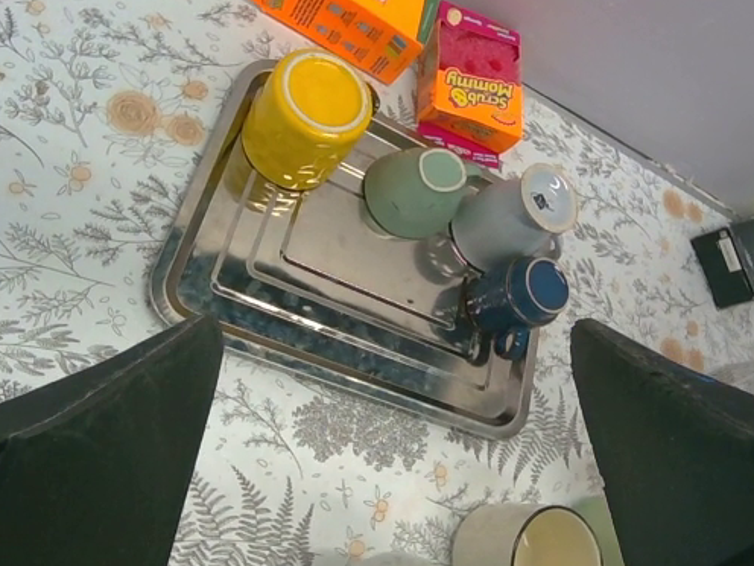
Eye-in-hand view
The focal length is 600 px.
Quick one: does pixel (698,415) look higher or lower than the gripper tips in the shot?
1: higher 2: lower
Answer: 2
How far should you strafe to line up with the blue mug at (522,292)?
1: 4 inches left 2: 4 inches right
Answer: 2
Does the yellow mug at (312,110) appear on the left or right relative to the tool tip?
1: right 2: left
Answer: 2
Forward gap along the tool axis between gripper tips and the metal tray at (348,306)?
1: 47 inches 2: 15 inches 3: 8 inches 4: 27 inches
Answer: 3
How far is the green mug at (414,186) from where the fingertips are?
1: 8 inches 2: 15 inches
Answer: 2
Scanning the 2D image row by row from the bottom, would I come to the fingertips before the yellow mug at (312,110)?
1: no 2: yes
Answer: 2
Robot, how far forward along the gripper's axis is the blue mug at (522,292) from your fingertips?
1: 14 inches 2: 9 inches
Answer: 2
